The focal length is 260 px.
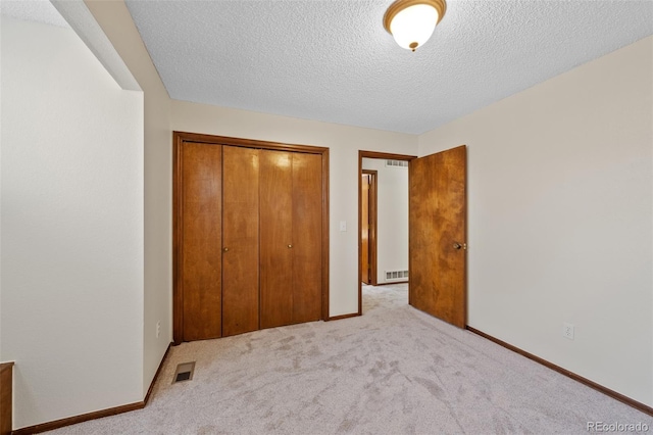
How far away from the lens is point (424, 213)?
3.38 metres

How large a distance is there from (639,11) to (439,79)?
1073mm

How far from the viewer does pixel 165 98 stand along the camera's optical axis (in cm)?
235

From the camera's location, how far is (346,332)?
2.79 metres

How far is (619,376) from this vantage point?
176cm

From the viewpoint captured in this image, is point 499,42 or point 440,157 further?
point 440,157

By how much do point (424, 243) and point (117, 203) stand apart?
3.14 meters

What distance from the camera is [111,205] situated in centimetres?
161

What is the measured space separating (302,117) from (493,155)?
6.75 ft

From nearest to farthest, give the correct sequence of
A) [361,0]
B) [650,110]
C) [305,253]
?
[361,0], [650,110], [305,253]

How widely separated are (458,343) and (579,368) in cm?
85

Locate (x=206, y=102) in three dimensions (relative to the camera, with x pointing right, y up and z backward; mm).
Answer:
(-1198, 1147, -2627)

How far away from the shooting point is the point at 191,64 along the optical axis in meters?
1.98

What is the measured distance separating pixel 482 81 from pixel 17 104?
10.3 ft

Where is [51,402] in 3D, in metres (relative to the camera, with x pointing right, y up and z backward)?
(-1.57, -1.06, -1.50)

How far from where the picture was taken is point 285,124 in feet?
9.73

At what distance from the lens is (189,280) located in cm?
261

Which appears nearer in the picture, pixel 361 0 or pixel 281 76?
pixel 361 0

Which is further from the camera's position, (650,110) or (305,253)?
(305,253)

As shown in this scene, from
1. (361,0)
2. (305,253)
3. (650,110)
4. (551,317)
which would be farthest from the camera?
(305,253)

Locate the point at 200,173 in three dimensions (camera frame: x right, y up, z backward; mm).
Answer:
(-1266, 446, -2641)

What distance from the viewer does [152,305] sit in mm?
1941

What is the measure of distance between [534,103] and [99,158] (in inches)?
130
